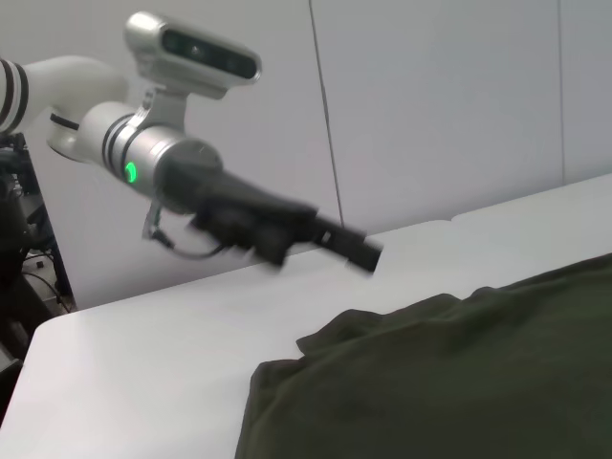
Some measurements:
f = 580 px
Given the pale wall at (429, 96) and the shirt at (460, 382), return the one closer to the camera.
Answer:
The closer one is the shirt.
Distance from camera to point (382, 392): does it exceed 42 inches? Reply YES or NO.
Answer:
NO.
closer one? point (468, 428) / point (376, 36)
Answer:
Going with point (468, 428).
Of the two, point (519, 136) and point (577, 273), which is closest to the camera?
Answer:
point (577, 273)
